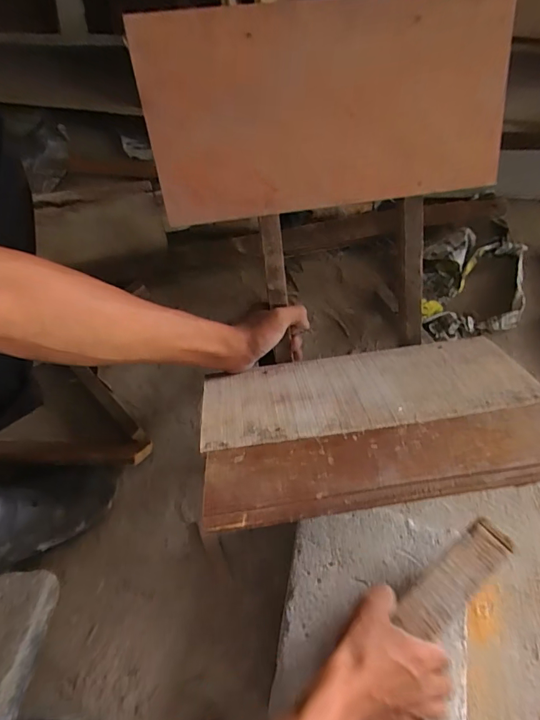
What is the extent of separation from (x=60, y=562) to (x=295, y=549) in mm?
306

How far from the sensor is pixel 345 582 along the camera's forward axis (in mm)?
495

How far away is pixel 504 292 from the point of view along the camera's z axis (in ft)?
2.42

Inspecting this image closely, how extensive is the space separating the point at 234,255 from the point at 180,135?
1.204ft

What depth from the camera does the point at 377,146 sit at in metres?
0.44

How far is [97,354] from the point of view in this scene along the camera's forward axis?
15.64 inches

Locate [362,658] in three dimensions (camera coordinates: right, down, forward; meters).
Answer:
(0.078, 0.251, 0.364)

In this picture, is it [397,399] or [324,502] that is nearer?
[324,502]

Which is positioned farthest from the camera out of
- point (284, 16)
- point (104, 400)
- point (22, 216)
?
point (104, 400)

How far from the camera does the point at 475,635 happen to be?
1.683 ft

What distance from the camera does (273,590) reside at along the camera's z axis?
545 mm

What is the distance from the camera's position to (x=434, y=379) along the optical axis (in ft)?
1.58

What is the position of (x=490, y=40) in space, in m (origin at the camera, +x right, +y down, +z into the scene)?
(0.212, -0.305, 0.422)

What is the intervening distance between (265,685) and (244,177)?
0.55m

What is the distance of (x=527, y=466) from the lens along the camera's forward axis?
0.36 metres

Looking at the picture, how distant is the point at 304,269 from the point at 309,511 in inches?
21.81

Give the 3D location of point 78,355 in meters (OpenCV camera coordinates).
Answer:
(-0.160, -0.003, 0.388)

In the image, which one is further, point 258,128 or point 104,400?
point 104,400

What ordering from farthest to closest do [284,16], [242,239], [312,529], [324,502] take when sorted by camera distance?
[242,239] > [312,529] > [284,16] > [324,502]

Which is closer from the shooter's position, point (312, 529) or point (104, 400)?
point (312, 529)

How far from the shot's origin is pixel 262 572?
1.822 feet

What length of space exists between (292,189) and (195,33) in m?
0.15

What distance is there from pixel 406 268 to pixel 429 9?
23.9cm
